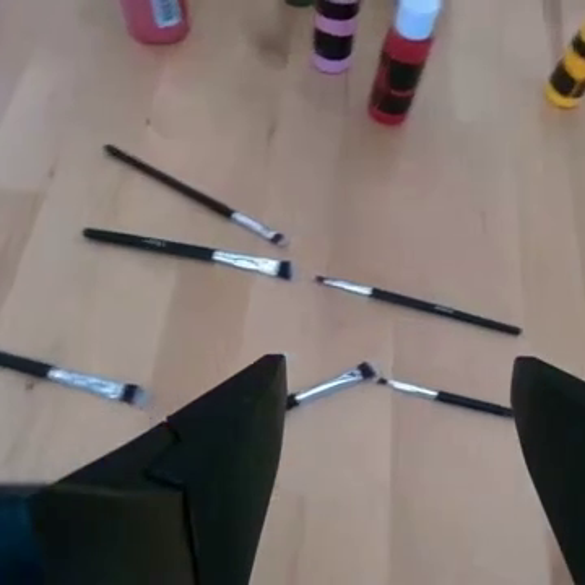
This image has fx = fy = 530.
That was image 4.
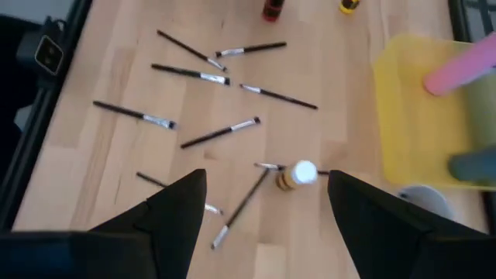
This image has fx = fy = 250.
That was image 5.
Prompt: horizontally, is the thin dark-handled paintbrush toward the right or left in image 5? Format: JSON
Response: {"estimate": "left"}

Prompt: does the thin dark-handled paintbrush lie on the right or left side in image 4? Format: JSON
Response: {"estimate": "left"}

